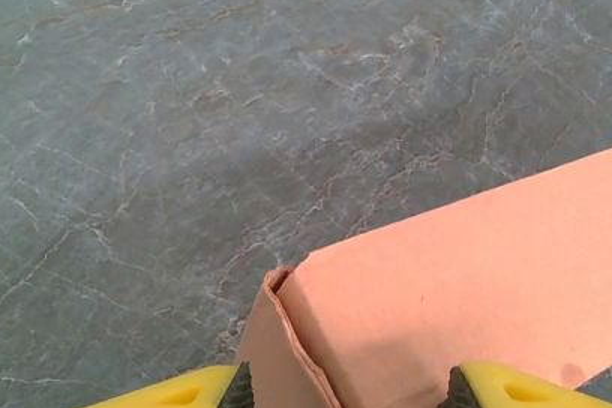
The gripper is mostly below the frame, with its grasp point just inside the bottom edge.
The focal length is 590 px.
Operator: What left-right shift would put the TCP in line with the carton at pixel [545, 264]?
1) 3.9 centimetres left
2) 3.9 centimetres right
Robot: 2
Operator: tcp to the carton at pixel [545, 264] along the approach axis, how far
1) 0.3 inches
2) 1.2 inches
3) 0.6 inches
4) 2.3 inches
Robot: 2
